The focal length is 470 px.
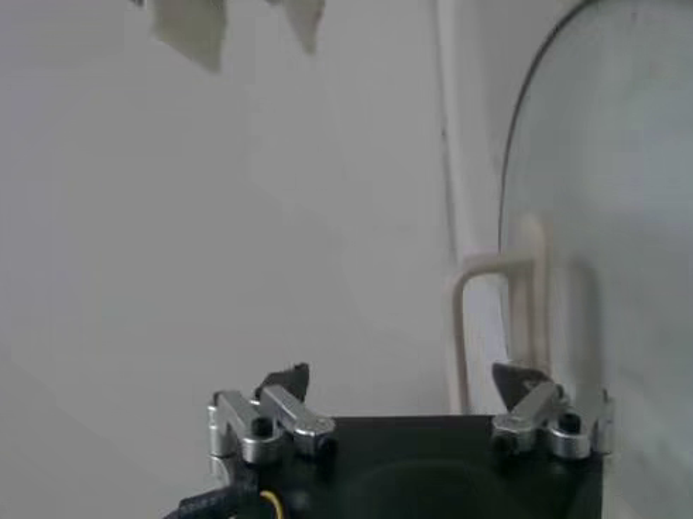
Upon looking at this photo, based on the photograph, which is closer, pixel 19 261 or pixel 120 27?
pixel 120 27

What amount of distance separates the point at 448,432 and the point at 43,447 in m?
0.711

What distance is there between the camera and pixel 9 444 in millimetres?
669

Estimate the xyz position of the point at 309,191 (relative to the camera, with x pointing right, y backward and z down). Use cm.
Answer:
(-4.5, -58.7, -8.6)

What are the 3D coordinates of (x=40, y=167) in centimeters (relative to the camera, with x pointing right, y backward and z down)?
(-38.2, -60.2, -11.5)

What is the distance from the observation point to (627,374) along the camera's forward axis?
0.187 metres

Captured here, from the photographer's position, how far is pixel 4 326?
0.641 metres

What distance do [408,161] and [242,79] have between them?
225 mm

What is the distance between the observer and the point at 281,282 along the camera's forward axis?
60.8 centimetres

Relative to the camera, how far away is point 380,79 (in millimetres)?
561

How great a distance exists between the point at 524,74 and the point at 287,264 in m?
0.393

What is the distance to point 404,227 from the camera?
1.922 feet

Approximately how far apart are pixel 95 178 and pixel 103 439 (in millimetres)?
356

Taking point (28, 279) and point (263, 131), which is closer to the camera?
point (263, 131)

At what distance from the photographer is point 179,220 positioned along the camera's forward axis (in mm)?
603

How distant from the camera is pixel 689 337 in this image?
0.482ft

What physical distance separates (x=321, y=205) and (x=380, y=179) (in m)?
0.081

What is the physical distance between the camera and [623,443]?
0.196 meters

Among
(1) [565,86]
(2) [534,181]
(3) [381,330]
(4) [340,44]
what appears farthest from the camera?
(3) [381,330]

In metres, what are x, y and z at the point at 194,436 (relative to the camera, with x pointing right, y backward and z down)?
(-0.209, -0.649, 0.244)

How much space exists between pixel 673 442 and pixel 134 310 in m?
0.612

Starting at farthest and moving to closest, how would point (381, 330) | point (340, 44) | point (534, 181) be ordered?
point (381, 330) > point (340, 44) > point (534, 181)

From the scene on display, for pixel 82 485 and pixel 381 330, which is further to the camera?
pixel 82 485
